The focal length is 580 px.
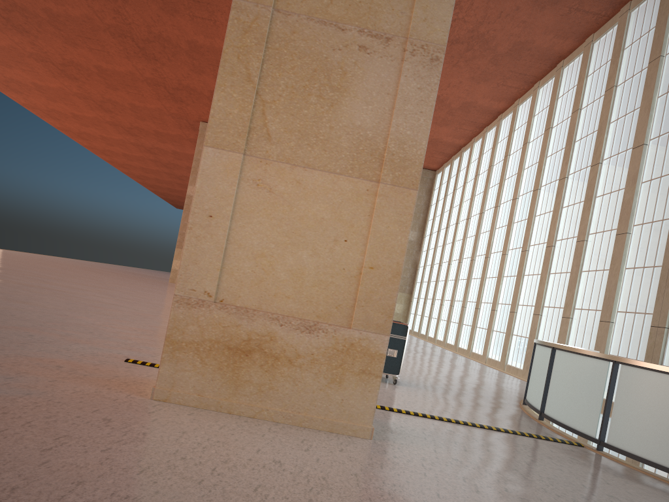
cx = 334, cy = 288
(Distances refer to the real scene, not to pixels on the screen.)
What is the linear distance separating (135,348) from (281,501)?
792cm

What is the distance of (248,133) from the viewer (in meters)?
7.97

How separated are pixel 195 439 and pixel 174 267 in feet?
187

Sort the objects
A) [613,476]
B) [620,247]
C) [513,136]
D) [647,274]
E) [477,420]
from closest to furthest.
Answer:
[613,476] < [477,420] < [647,274] < [620,247] < [513,136]

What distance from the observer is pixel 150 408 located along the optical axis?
736 centimetres

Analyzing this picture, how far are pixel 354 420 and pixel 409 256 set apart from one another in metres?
55.3

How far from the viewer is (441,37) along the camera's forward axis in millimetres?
8094

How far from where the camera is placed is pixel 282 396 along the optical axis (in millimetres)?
7949

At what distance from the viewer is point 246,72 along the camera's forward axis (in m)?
7.93

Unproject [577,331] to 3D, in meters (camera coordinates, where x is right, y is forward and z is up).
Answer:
(10.48, 24.90, -1.84)

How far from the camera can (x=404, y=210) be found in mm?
8062

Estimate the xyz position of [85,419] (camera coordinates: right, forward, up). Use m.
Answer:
(-2.73, 6.33, -1.43)

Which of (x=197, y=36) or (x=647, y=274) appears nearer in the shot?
(x=647, y=274)

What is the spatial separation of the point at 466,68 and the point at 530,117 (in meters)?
5.01

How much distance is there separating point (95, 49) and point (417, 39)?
1778 inches

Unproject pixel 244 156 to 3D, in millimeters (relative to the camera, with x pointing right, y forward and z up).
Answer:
(-1245, 7958, 1821)

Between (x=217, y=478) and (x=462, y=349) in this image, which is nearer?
(x=217, y=478)

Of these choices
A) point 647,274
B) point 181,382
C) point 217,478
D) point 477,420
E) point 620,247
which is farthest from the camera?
point 620,247

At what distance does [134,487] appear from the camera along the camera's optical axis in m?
4.72

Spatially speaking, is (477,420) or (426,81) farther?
(477,420)

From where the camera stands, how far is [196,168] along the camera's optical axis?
61.2 meters

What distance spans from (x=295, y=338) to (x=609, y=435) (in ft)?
20.5

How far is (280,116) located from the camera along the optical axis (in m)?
7.99
